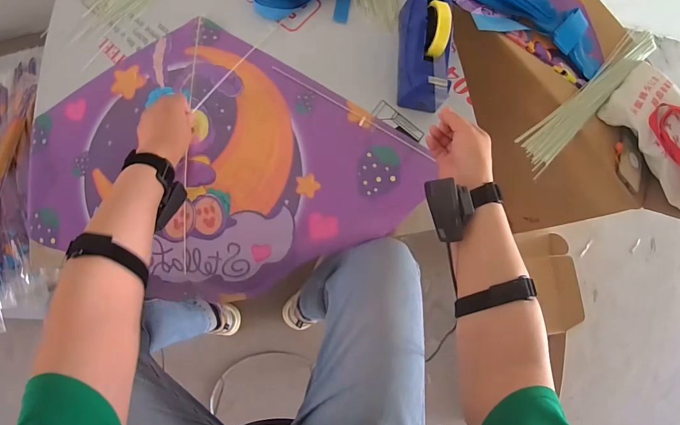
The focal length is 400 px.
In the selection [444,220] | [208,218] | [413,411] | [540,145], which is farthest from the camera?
[540,145]

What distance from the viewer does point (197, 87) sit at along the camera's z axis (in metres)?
0.578

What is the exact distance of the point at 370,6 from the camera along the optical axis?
0.655 m

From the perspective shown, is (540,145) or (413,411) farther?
(540,145)

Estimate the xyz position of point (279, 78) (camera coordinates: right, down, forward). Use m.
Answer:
(-0.097, -0.213, 0.606)

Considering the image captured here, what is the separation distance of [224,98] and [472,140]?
0.378 m

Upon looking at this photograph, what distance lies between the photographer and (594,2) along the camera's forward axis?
2.351ft

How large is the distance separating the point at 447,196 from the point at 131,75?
0.522 m

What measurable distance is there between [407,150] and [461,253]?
248 mm

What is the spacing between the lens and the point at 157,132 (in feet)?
1.461

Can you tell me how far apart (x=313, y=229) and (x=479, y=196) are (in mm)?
256

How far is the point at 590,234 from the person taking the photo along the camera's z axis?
1185mm

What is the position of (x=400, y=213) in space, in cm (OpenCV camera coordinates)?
(9.5, 0.2, 62.3)

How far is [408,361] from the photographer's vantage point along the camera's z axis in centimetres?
50.9

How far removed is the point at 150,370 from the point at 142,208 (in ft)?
0.942

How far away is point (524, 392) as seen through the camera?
1.013 feet

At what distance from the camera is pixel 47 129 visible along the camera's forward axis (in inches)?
20.32

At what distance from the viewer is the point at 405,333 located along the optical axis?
51.9 centimetres

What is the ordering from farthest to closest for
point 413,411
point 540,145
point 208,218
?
1. point 540,145
2. point 208,218
3. point 413,411

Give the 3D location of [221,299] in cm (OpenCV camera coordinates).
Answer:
(-18.6, 14.1, 60.3)

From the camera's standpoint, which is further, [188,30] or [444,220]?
[188,30]

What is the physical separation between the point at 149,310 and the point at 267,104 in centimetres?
41.5

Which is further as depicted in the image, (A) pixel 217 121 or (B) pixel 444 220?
(A) pixel 217 121
